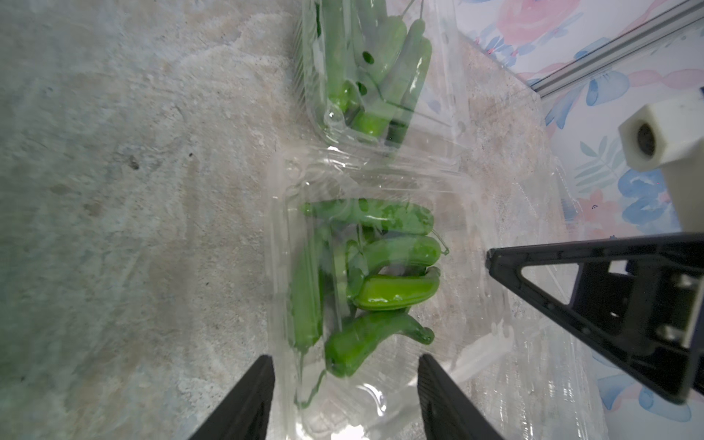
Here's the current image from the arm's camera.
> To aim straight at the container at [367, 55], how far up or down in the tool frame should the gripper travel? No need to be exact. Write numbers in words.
up: ten centimetres
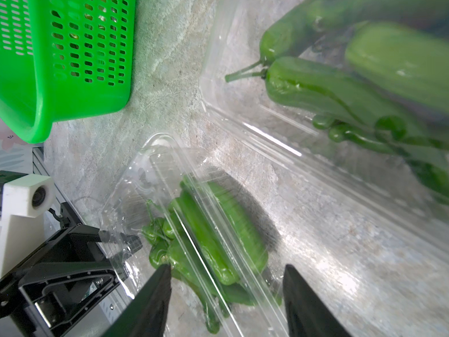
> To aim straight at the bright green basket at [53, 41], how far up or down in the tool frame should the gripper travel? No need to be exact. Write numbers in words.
up: ten centimetres
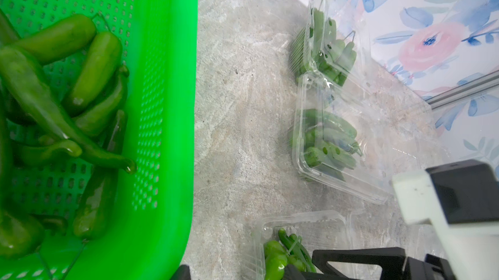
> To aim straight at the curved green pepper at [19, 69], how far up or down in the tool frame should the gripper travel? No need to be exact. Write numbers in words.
up: eight centimetres
